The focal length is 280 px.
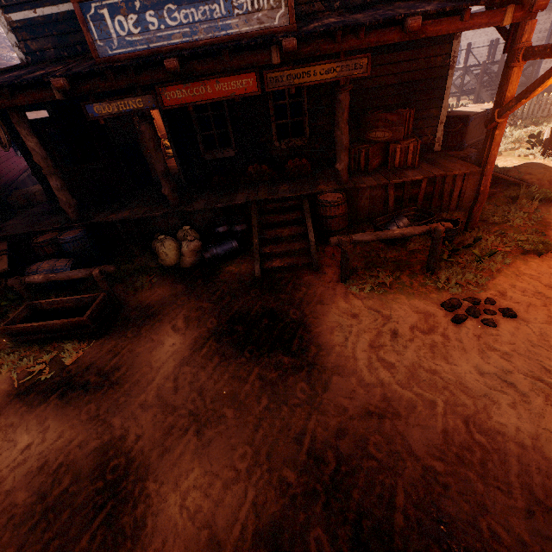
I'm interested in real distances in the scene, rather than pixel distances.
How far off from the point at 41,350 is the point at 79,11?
5497 millimetres

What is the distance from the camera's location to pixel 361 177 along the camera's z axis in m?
6.65

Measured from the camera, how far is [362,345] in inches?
152

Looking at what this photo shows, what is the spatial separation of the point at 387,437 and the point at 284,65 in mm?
7645

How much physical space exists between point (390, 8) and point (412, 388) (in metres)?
6.39

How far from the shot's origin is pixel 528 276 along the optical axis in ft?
15.0

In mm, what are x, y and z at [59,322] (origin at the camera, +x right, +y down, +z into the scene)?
(-3469, 738, 4414)

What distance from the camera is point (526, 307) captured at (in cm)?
404

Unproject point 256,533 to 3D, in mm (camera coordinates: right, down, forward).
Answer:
(-168, 2232, 2393)

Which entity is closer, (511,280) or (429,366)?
(429,366)

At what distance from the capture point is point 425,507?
2.39 metres

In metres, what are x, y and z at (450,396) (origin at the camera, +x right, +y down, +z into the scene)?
(1.97, 1.36, 3.12)

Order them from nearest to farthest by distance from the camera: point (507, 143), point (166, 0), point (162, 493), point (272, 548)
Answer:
point (272, 548)
point (162, 493)
point (166, 0)
point (507, 143)

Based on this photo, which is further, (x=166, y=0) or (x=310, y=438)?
(x=166, y=0)

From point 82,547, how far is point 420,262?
19.3 feet

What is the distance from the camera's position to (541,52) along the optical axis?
3914 millimetres

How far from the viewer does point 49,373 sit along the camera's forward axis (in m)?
4.23

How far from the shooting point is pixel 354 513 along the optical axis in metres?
2.41

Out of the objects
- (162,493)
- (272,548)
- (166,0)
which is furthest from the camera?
(166,0)

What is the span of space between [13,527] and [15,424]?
1330 mm

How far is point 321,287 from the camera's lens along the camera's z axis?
5.02 meters

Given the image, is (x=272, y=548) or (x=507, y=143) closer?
(x=272, y=548)

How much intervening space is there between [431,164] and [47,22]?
364 inches
